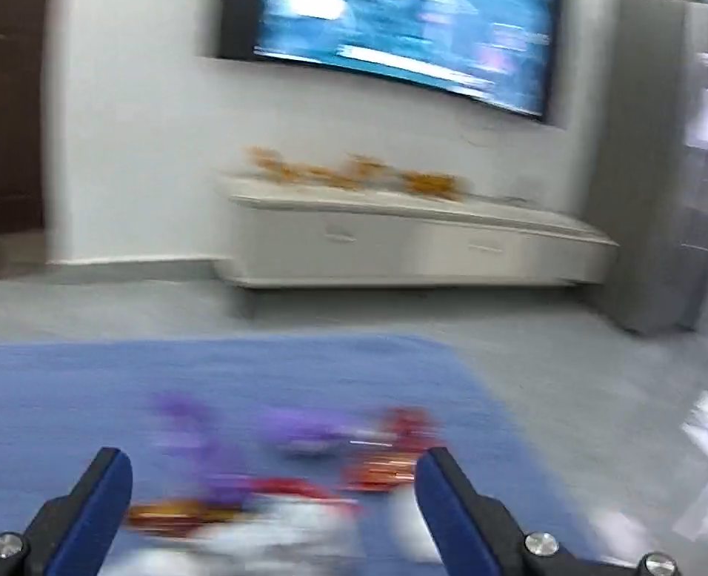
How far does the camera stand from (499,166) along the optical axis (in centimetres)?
197.8

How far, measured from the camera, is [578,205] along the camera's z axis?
7.438ft

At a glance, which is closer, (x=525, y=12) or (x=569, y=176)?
(x=525, y=12)

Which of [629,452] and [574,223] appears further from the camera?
[574,223]

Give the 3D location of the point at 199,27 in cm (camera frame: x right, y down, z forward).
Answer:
(-45.4, -85.7, 123.6)

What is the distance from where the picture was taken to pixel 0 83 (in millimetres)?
1241

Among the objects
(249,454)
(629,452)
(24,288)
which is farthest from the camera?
(24,288)

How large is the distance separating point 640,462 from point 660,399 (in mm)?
546

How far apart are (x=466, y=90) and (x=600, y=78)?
3.360 feet

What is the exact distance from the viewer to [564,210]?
2.287m

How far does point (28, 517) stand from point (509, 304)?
204.2cm

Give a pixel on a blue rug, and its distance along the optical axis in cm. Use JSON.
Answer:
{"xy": [44, 416], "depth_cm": 31.9}

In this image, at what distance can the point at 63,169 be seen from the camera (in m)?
1.262

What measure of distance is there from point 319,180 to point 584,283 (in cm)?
150.8

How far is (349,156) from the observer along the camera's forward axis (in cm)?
166.3

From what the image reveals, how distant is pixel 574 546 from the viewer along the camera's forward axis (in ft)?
1.022

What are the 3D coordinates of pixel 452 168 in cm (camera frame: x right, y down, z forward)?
(42.8, -50.8, 187.4)

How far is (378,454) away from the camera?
34.6 cm
